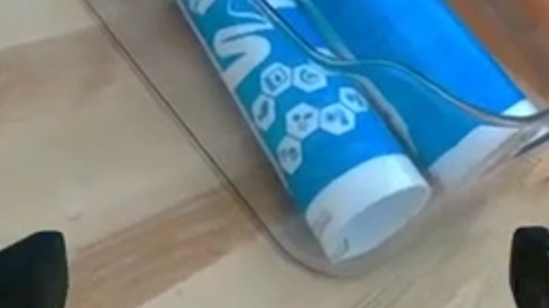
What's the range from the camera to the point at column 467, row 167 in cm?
The camera is 26.6 centimetres from the point at column 467, row 167.

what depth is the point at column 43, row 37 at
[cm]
The camera is 31.5 centimetres from the point at column 43, row 37.

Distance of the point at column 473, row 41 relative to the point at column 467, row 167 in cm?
It's about 5.8 centimetres.

